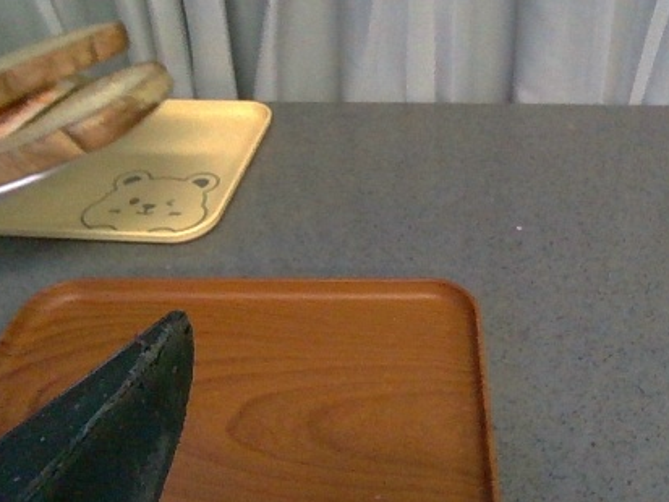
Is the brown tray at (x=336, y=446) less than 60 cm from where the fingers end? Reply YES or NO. YES
